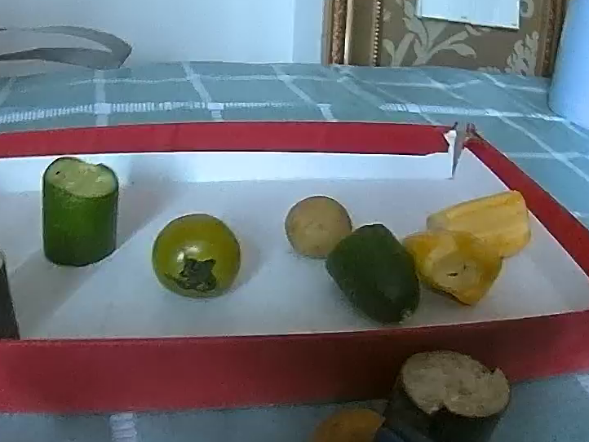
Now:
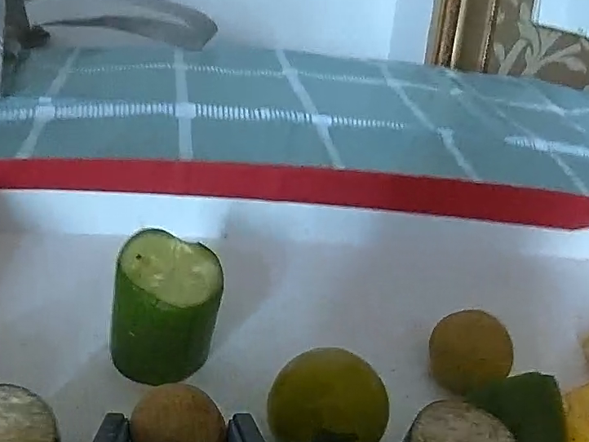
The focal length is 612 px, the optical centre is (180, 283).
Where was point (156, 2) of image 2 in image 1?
[77, 30]
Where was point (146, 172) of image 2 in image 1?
[67, 137]
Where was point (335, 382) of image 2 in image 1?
[199, 232]
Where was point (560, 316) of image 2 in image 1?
[414, 213]
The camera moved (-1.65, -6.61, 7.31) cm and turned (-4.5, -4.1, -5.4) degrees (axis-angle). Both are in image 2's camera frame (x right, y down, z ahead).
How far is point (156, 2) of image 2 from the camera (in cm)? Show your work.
In image 1: (77, 30)
Lens distortion: too large to triangulate
Depth ~ 47.7 cm
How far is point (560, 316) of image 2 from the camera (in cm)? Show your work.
In image 1: (414, 213)
Lens distortion: too large to triangulate
Depth ~ 23.1 cm
